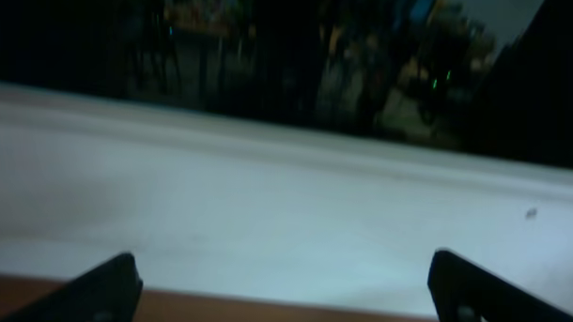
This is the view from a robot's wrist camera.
The point at 499,304 is less than 3 centimetres from camera, true?
Nope
Pick the nearer of the point at 280,276 and the point at 526,299.
The point at 526,299
How far is the point at 499,304 located from the point at 112,121? No need to be exact. Don't use digits.
Forty-five centimetres
Distance to the point at 410,233 exceeds distance to the point at 112,121 by how much? No need to be exact. Don't use digits.
Twelve centimetres
Identify the one closer to the camera: the point at 466,171 or the point at 206,313.
The point at 466,171
Estimate the true distance between the point at 466,171 and the point at 526,299. No need to be exact. Don't use digits.
Forty-six centimetres
